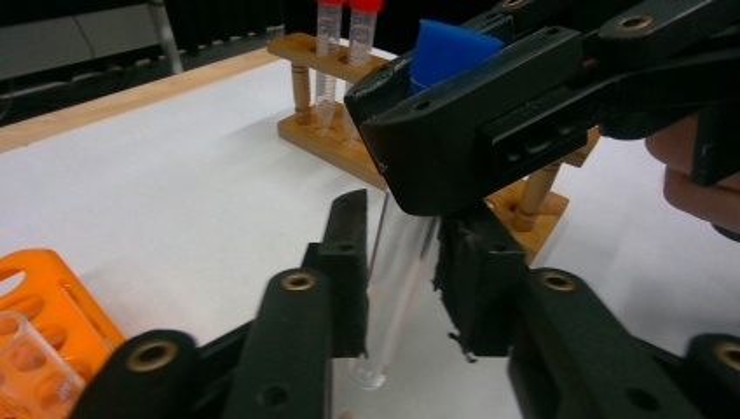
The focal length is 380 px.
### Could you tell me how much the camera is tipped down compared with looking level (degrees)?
42°

